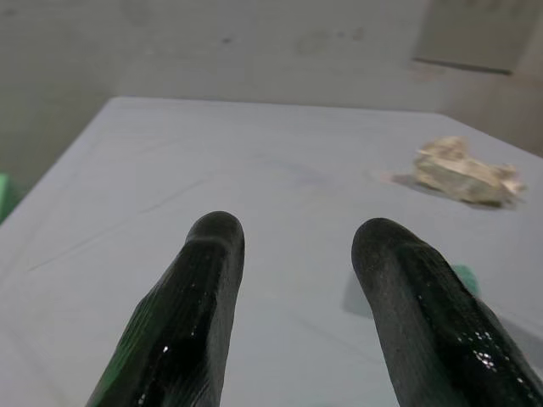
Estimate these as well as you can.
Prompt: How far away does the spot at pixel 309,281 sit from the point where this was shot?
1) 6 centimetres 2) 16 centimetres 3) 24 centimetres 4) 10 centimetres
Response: 3) 24 centimetres

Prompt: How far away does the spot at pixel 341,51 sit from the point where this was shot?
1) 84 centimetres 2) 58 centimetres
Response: 1) 84 centimetres

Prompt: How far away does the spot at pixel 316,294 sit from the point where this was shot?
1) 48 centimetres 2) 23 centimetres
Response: 2) 23 centimetres

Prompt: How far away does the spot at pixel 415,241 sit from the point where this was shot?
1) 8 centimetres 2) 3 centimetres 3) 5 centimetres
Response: 1) 8 centimetres

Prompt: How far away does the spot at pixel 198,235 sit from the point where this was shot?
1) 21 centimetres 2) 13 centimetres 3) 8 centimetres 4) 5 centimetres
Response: 3) 8 centimetres

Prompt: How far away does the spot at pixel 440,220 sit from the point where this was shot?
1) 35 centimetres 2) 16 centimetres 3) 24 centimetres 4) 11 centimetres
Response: 1) 35 centimetres

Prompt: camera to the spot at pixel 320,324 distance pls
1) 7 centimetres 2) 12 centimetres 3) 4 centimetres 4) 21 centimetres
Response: 4) 21 centimetres

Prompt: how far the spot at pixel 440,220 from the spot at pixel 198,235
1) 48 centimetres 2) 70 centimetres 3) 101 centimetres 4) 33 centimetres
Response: 4) 33 centimetres

